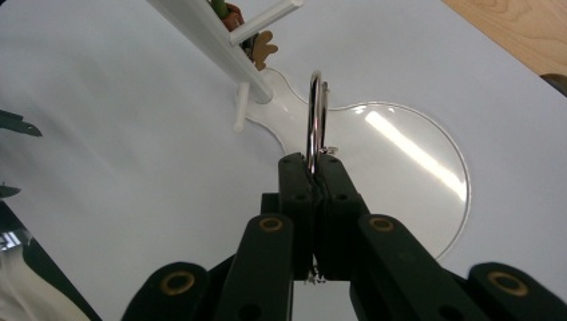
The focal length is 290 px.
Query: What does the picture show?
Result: A dark gripper holds a shiny metal ring over a white surface, near a white stand with pegs and a pale, paddle-shaped object.
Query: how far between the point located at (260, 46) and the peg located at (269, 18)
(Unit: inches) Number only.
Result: 4
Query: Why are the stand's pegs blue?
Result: They aren't blue; they're white.
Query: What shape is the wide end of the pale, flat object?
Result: Its wide end is rounded.
